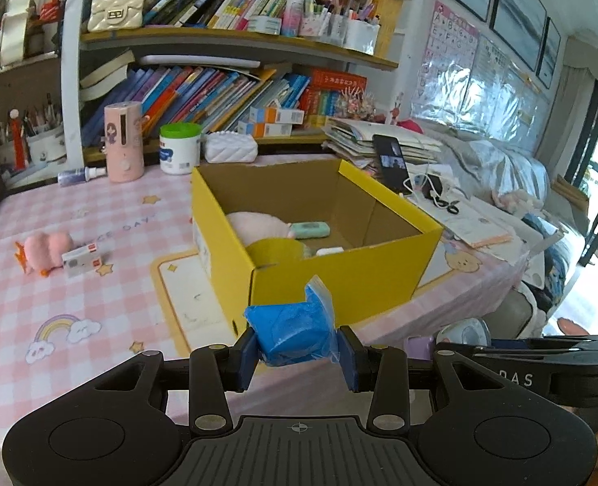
<question>From where the camera stands, is the mint-green case @ column 309, row 229 or the blue plastic-wrapped packet @ column 294, row 335 closer? Answer in JSON.</question>
<answer>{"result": "blue plastic-wrapped packet"}</answer>
<question>From where the camera stands, is the little white carton @ column 82, row 259 or the green lid @ column 181, row 130 closer? Answer in JSON.</question>
<answer>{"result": "little white carton"}</answer>
<question>From where the camera stands, is the pink cylinder @ column 123, row 141 or the yellow tape roll @ column 275, row 249 closer? Answer in JSON.</question>
<answer>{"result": "yellow tape roll"}</answer>
<question>From where the camera stands, is the point at column 524, row 391 or the small pink plush toy @ column 44, row 249 closer? Answer in JSON.</question>
<answer>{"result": "point at column 524, row 391"}</answer>
<question>From where the camera stands, is the point at column 133, row 62 or the table @ column 75, row 304 closer? Answer in JSON.</question>
<answer>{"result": "table @ column 75, row 304"}</answer>
<question>Distance of the point at column 397, row 458 from the lens in m? Answer in JSON.</question>
<answer>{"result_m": 0.045}</answer>
<question>I'm wondering how far the yellow tape roll @ column 275, row 249 is from the green lid @ column 181, row 130. In m, please. Answer in JSON.</question>
<answer>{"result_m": 0.413}</answer>
